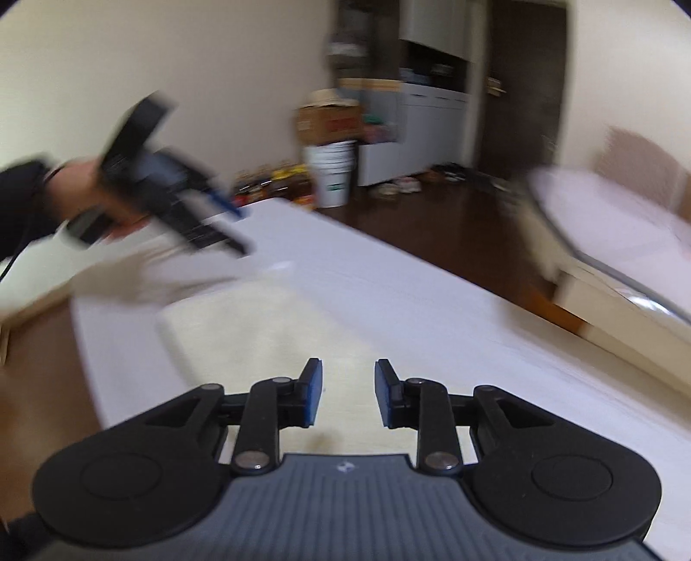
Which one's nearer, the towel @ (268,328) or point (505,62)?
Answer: The towel @ (268,328), I think.
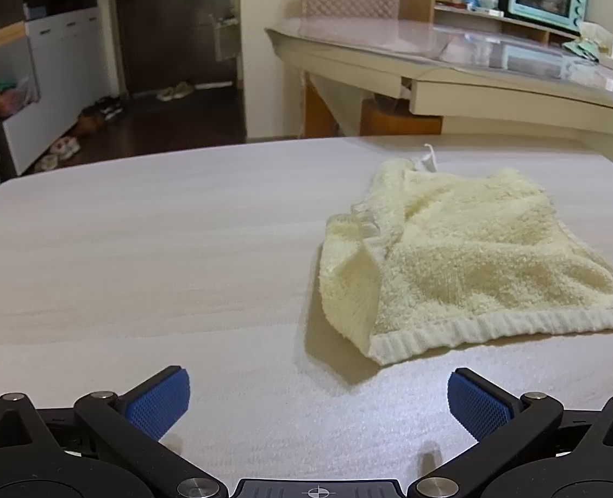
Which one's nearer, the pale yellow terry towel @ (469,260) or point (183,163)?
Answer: The pale yellow terry towel @ (469,260), I think.
